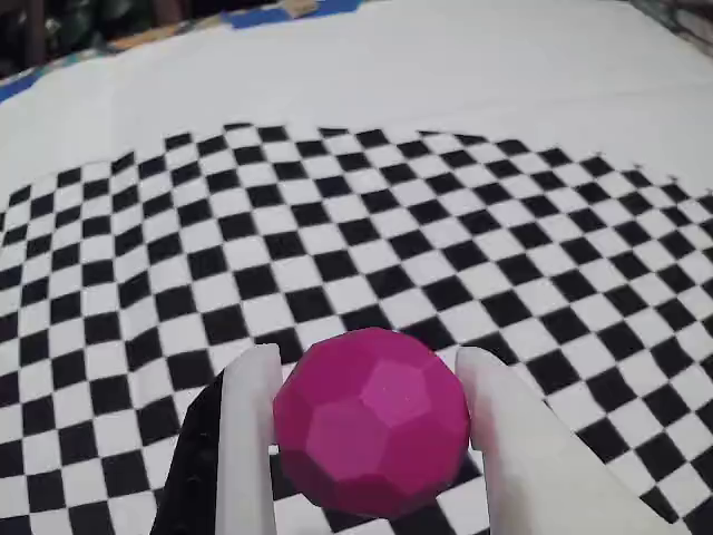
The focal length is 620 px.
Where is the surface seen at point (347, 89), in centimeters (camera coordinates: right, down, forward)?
(-3.8, -12.5, 42.7)

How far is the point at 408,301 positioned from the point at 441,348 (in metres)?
0.032

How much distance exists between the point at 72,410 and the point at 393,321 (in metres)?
0.152

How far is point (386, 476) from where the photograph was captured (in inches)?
3.67

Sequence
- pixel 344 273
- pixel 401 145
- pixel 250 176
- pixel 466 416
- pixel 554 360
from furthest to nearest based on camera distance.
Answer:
pixel 401 145
pixel 250 176
pixel 344 273
pixel 554 360
pixel 466 416

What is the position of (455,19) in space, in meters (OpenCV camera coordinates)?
(0.053, -0.234, 0.546)

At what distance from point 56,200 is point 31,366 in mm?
134

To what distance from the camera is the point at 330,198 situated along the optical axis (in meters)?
0.331

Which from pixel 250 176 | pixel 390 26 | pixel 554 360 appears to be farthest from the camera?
pixel 390 26

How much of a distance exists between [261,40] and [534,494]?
0.495 m

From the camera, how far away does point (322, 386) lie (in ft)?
0.329

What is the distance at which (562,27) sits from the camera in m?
0.557

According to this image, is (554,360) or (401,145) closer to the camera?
(554,360)

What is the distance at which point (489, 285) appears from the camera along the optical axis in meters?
0.287

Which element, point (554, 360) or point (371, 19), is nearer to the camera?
point (554, 360)

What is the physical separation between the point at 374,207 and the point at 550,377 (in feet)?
0.444

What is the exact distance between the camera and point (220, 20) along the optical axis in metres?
0.534

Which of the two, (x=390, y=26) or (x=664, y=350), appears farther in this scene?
(x=390, y=26)

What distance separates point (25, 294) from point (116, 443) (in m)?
0.115

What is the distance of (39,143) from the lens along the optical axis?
0.374m

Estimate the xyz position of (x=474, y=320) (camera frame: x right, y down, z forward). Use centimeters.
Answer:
(3.3, 2.5, 27.1)

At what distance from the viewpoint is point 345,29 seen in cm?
51.3

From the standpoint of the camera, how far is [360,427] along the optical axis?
0.095 m
